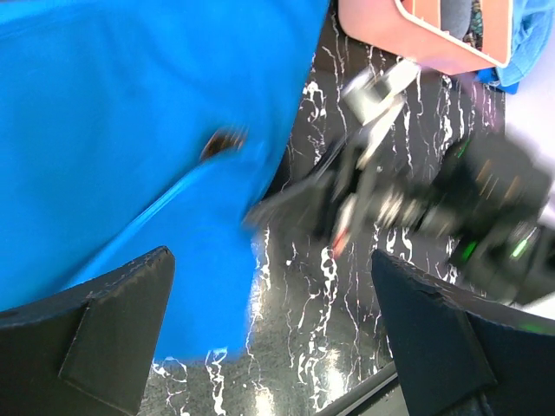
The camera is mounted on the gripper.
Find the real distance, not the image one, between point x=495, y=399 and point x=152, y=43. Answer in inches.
11.9 in.
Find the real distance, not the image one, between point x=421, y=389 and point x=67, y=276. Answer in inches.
9.7 in.
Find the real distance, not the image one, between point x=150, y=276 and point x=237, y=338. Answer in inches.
9.4 in.
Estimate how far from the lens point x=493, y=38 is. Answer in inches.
20.3 in.
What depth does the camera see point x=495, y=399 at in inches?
2.7 in.
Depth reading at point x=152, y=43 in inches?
10.6 in.
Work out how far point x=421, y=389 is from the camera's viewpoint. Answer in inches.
3.9 in.
